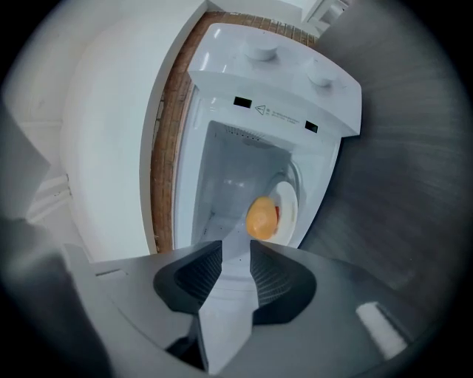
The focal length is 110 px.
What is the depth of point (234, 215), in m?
0.43
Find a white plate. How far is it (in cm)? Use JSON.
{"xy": [287, 209], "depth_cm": 19.9}
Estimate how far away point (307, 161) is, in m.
0.18
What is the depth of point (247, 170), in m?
0.37
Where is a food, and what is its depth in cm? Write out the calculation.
Location: (260, 216)
Edges: (246, 215), (278, 220)
Span in pixels = √((278 - 246)² + (220 - 215)²) = 32 px
Real span ≈ 6.6 cm
Distance from the camera = focal length × real span / span in pixels = 110 × 6.6 / 32 = 22.7 cm
